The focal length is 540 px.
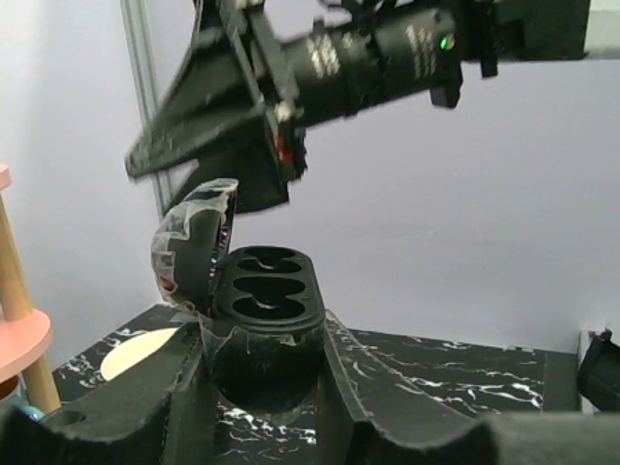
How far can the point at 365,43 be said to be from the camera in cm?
31.9

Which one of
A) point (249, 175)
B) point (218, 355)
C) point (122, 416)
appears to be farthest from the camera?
point (249, 175)

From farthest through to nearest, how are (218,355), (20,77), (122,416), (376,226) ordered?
(376,226)
(20,77)
(218,355)
(122,416)

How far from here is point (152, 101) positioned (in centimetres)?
98.6

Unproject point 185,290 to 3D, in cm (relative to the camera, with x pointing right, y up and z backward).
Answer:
(-2.8, -1.3, -11.8)

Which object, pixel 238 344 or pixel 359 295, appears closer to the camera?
pixel 238 344

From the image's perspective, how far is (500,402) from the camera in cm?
67.8

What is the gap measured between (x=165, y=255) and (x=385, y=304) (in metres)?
0.837

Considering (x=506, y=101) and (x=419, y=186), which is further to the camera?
(x=419, y=186)

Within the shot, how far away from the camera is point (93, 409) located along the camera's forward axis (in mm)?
73

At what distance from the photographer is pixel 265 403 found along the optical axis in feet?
0.371

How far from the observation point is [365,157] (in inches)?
34.27

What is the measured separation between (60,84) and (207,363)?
0.850 metres

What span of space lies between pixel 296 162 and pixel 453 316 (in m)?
0.648

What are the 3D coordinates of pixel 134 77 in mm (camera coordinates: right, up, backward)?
(-320, 281, -968)

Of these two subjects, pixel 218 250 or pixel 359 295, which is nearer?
pixel 218 250

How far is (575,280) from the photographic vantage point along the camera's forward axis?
0.811 m

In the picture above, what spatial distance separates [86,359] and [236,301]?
841 millimetres

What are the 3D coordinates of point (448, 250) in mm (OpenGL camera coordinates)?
(216, -29, -864)

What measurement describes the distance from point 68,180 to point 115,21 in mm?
295

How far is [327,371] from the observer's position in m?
0.097

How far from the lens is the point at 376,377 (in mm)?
95
